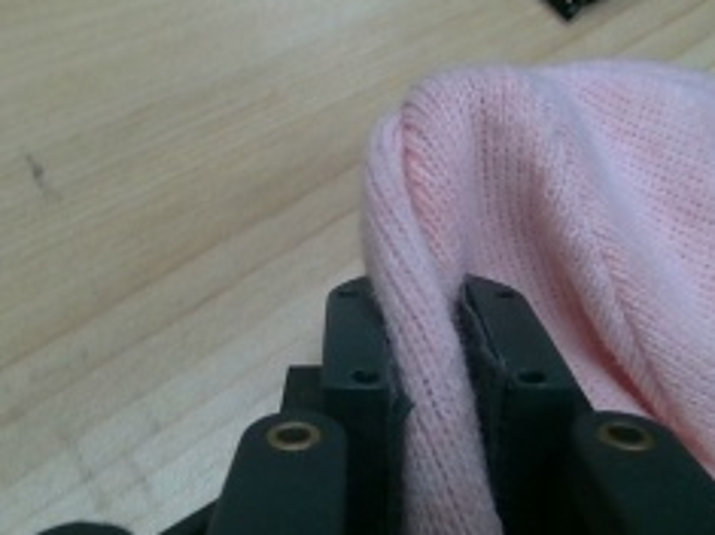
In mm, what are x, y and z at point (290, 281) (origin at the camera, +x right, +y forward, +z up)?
(-16, 154, -3)

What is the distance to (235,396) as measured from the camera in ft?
0.462

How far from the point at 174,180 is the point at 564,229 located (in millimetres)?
94

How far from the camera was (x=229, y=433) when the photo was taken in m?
0.137

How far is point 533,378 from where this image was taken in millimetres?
81

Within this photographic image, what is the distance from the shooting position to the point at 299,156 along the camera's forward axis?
17.0 cm

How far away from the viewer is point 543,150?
0.400ft

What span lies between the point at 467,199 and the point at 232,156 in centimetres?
7.2

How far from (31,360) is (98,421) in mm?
21

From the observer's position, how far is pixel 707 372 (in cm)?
11.9

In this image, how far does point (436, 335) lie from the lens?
0.092 m

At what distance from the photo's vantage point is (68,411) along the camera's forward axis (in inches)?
5.37

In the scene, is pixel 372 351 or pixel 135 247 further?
pixel 135 247

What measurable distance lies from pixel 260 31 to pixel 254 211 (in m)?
0.059

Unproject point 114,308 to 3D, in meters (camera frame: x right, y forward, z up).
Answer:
(-0.055, 0.147, -0.009)

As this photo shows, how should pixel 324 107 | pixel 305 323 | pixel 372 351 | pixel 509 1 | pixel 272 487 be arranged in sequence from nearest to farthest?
pixel 272 487 < pixel 372 351 < pixel 305 323 < pixel 324 107 < pixel 509 1

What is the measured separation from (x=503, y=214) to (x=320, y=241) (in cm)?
4.9

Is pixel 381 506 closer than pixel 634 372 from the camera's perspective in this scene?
Yes

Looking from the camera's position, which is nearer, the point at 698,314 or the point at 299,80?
the point at 698,314

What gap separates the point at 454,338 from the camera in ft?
0.304

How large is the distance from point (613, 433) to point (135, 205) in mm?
124

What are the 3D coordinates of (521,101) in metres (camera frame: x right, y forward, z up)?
(0.031, 0.125, 0.031)

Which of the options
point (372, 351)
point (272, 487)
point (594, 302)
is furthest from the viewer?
point (594, 302)
